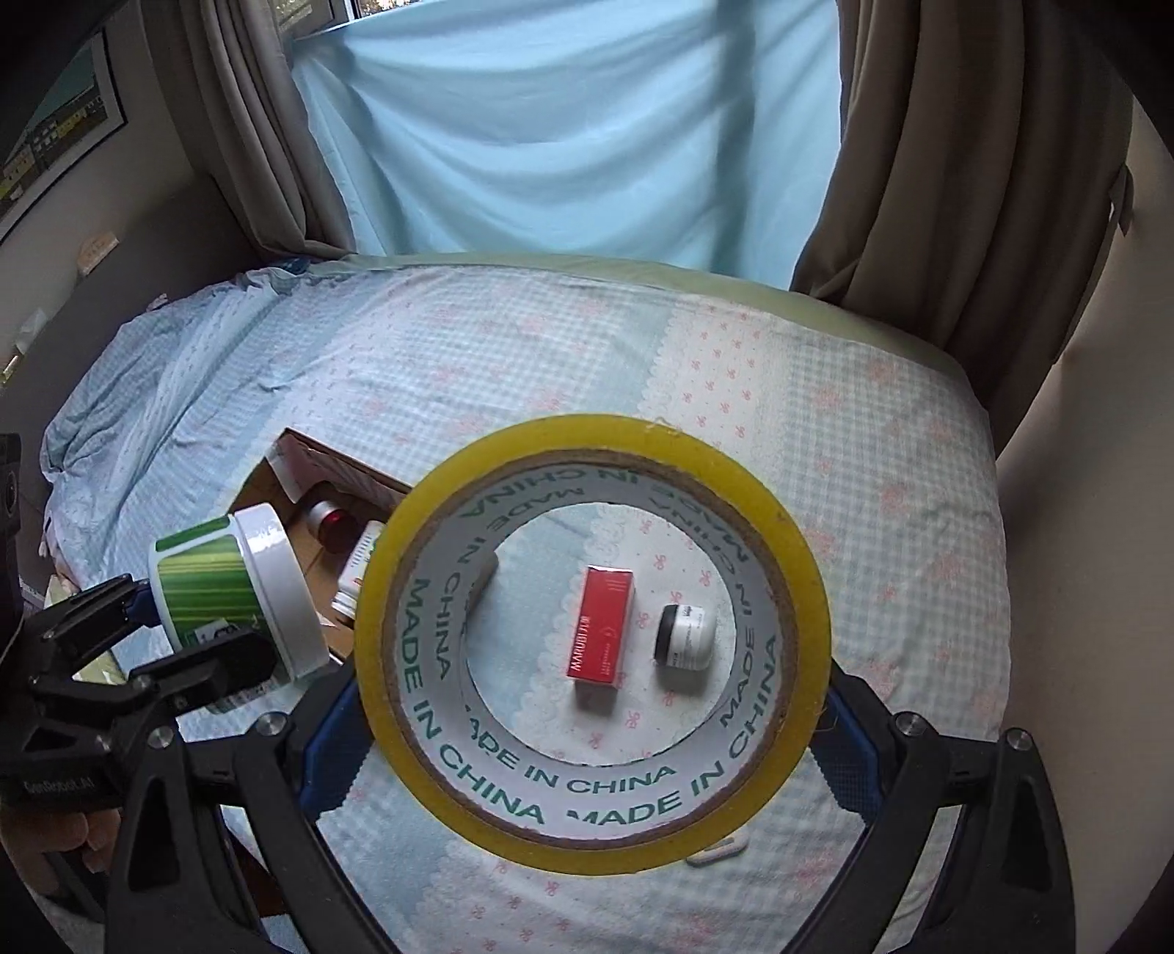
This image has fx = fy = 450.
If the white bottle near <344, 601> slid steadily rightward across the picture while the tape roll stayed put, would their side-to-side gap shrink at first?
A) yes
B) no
A
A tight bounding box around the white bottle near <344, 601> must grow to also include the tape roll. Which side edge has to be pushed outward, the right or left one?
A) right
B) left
A
